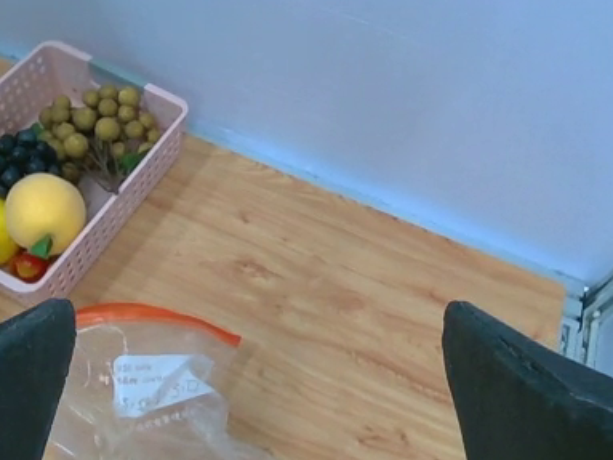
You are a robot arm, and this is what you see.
> is the white paper label more than 6 cm across
Return JSON.
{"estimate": false}
> Does the white paper label have to move left or right to be centred horizontally in the picture? Return JSON.
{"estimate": "right"}
